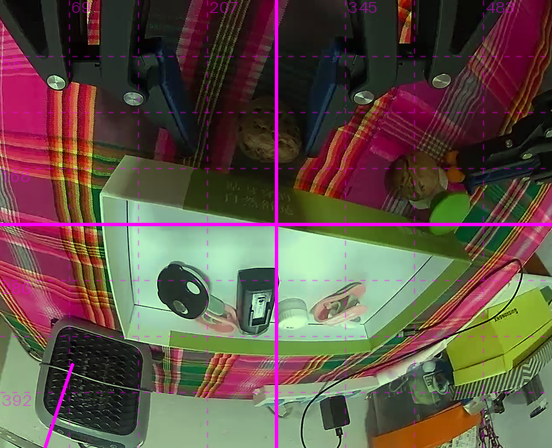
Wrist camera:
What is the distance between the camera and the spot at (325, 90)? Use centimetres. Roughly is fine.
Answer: Around 8 centimetres.
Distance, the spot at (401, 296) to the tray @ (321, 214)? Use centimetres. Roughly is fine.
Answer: Around 15 centimetres.
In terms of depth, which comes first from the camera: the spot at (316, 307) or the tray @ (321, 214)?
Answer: The tray @ (321, 214).
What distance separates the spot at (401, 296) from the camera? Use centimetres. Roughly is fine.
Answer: Around 23 centimetres.
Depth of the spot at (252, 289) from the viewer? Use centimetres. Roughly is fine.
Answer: Around 17 centimetres.
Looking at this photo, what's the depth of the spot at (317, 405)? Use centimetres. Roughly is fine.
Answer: Around 56 centimetres.
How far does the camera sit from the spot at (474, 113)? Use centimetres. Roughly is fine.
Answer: Around 13 centimetres.
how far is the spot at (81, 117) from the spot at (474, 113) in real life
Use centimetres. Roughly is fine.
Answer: Around 23 centimetres.
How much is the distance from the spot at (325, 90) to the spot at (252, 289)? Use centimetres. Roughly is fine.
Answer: Around 13 centimetres.
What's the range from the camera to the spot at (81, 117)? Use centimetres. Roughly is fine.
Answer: Around 10 centimetres.
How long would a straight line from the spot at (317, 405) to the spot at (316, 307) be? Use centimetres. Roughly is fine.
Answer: Around 50 centimetres.
